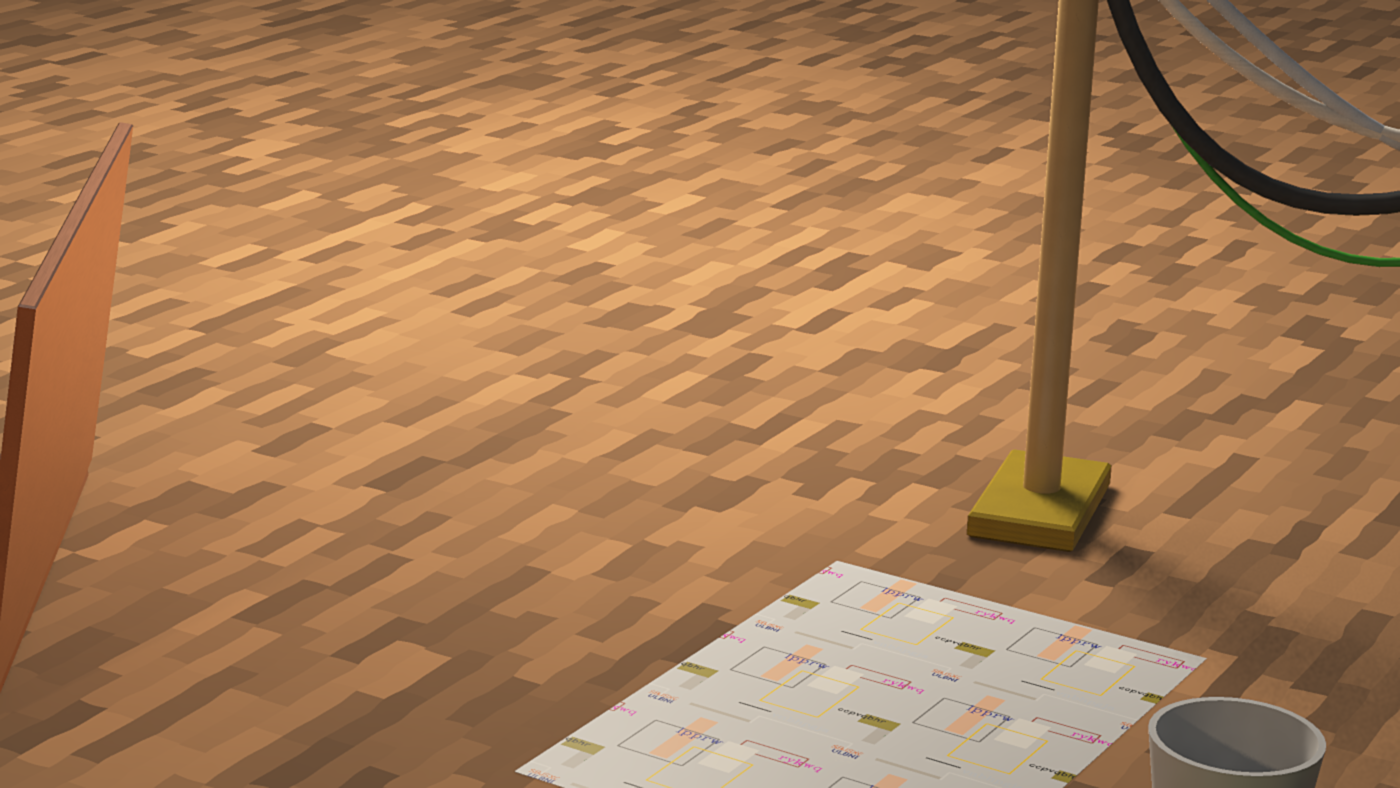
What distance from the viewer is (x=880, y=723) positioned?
135.9 centimetres

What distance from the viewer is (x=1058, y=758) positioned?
1.331 metres

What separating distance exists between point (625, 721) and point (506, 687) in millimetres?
67

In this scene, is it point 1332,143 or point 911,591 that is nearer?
point 911,591

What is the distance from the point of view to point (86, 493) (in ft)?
5.245

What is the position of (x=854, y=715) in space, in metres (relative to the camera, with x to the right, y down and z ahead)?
(0.073, 0.151, 1.367)

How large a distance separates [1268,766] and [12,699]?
57.6cm

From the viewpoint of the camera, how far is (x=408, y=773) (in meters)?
1.297

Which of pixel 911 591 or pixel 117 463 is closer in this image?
pixel 911 591

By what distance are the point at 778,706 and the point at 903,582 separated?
167 mm

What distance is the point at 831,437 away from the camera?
1718mm

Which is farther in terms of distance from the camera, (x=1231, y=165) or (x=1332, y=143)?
(x=1332, y=143)

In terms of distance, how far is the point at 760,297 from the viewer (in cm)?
196.9

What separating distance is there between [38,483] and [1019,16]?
1.647 metres

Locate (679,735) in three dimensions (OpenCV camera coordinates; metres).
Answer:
(-0.009, 0.158, 1.341)

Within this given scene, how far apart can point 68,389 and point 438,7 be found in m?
1.406

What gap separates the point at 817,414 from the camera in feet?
5.758

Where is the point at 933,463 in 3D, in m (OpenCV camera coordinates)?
(0.135, 0.040, 1.683)

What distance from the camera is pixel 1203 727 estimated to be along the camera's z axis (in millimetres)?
1218

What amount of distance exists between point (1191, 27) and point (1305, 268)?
607mm

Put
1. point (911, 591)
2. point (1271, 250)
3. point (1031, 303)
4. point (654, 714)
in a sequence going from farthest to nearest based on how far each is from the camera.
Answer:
point (1271, 250), point (1031, 303), point (911, 591), point (654, 714)

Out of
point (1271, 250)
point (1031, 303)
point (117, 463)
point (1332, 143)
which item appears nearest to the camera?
point (117, 463)

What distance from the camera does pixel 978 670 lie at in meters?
1.418
